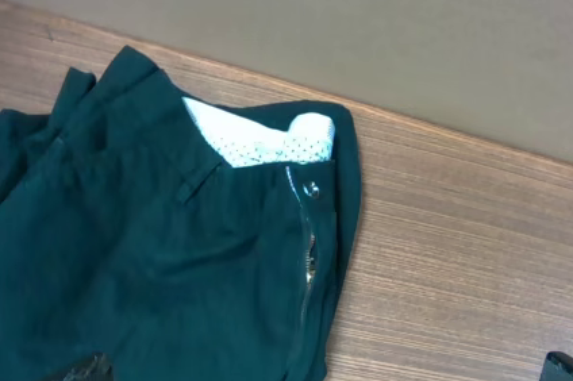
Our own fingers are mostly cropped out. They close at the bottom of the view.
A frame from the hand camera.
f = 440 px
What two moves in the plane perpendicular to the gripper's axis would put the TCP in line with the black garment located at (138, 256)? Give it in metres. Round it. left by 0.14; down by 0.09
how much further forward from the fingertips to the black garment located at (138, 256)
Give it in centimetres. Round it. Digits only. 20
